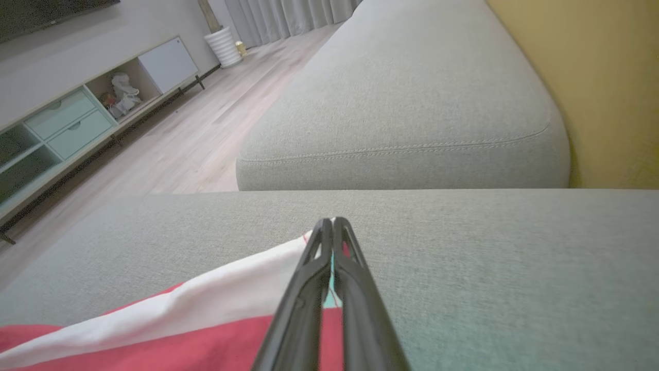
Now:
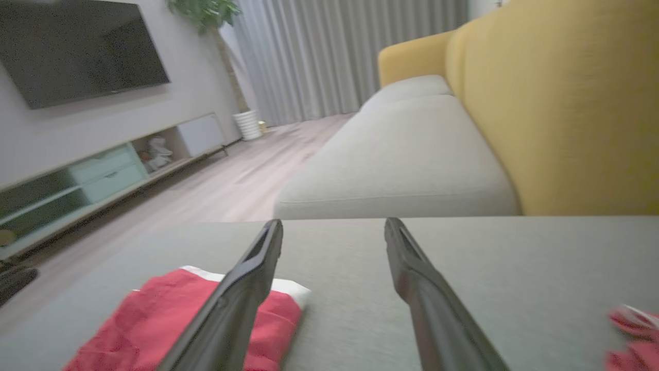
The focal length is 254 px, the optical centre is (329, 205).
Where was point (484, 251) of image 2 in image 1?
[558, 294]
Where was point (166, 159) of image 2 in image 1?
[134, 100]
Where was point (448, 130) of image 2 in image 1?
[470, 36]
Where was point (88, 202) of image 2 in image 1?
[57, 160]
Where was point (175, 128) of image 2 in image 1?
[135, 60]
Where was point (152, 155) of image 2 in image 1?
[118, 96]
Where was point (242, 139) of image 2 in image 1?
[219, 66]
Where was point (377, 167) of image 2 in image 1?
[368, 102]
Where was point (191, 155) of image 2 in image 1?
[162, 93]
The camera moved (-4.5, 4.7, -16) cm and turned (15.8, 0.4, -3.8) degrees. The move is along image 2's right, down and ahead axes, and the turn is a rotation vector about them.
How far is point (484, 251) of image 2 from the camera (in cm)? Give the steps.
Match in image 1: (558, 294)
Lens distortion: too large to triangulate
Depth by eye ≈ 28.5 cm
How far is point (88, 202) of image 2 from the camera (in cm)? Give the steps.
Match in image 1: (57, 160)
Lens distortion: too large to triangulate
Depth by eye ≈ 175.3 cm
